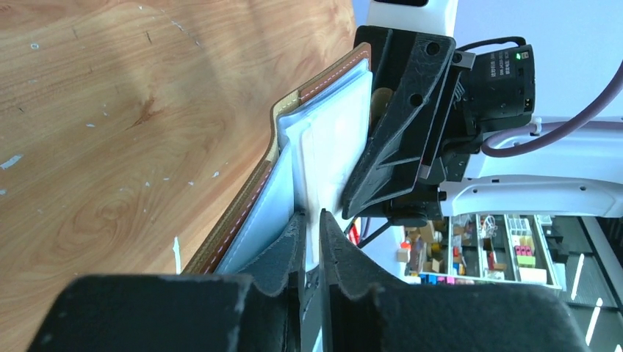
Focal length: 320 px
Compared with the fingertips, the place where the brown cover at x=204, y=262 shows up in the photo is lower.
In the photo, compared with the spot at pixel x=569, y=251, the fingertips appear higher.
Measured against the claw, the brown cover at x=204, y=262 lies left.
